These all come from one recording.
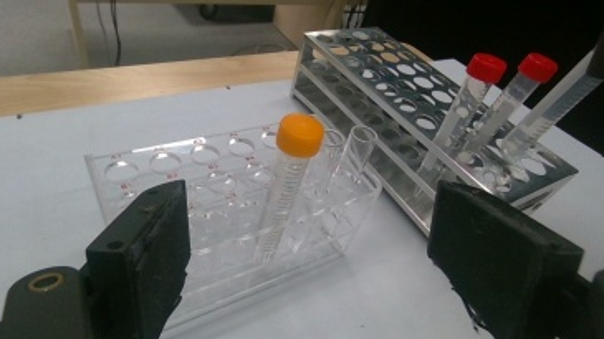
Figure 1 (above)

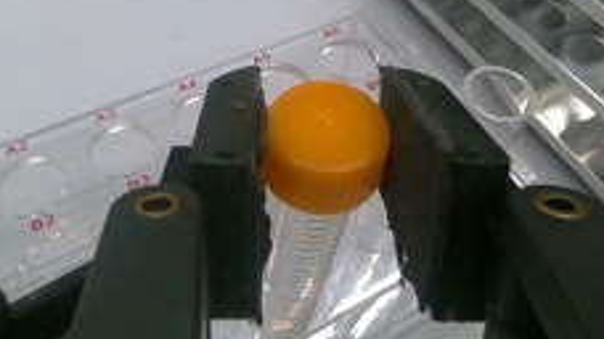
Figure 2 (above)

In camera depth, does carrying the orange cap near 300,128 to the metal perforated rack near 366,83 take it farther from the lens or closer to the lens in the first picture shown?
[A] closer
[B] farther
B

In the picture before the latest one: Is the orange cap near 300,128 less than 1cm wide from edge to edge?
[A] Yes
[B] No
B

